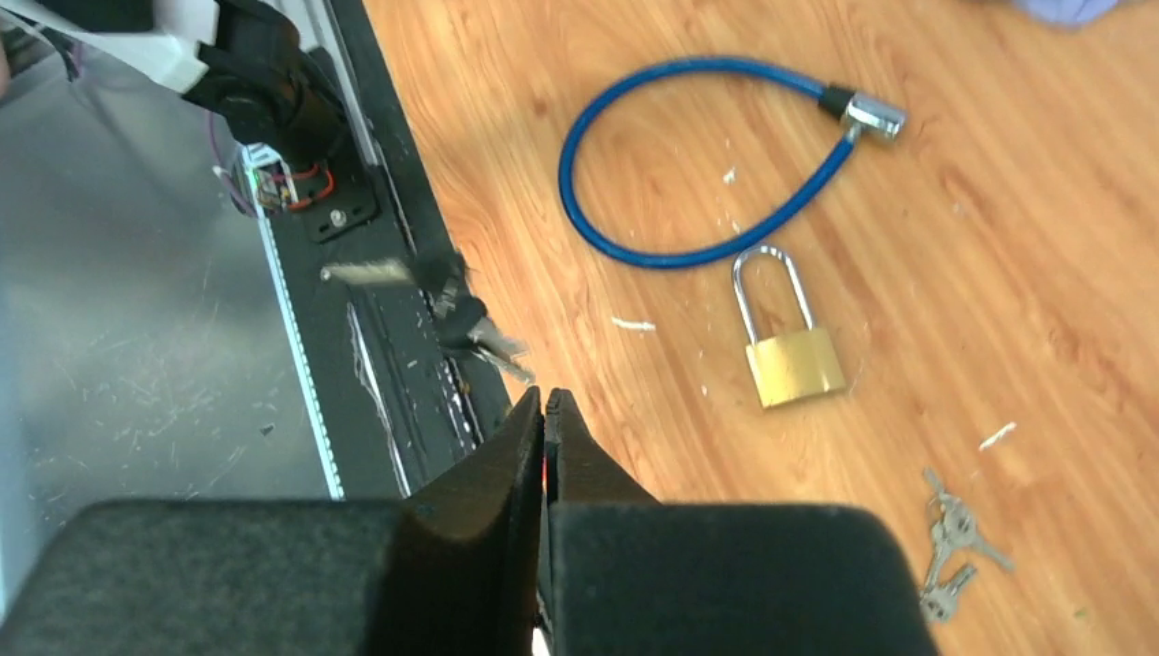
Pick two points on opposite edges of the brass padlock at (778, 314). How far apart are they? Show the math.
True size: about 11.5 cm
Edges: (757, 245), (804, 396)
Size in the image = sqrt((804 - 757)^2 + (396 - 245)^2) = 158 px
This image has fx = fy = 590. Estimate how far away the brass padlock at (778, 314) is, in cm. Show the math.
Depth = focal length * true size / size in the image = 590 * 11.5 / 158 = 42.9 cm
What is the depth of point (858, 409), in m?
0.398
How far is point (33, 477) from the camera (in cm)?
54.7
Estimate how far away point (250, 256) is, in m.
0.542
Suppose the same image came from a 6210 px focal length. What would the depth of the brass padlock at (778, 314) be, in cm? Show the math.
Depth = focal length * true size / size in the image = 6210 * 11.5 / 158 = 452.0 cm
